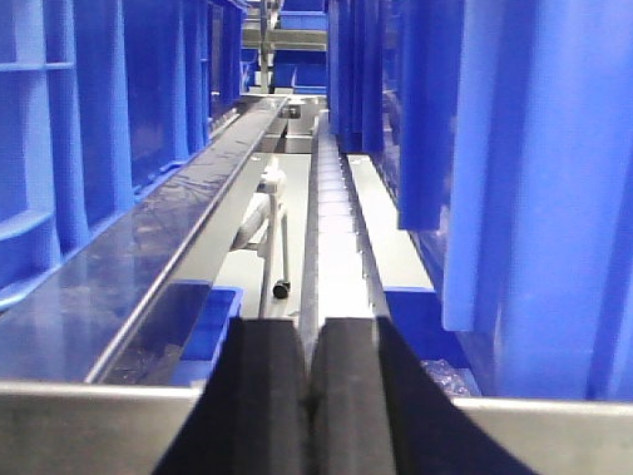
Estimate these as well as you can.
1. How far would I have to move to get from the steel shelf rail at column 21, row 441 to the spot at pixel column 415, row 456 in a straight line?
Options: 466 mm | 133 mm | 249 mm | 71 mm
133 mm
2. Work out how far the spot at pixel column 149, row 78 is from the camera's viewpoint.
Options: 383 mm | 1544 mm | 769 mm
383 mm
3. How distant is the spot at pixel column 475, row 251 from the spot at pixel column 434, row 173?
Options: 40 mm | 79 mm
79 mm
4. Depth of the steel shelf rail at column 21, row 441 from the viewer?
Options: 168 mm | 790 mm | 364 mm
168 mm
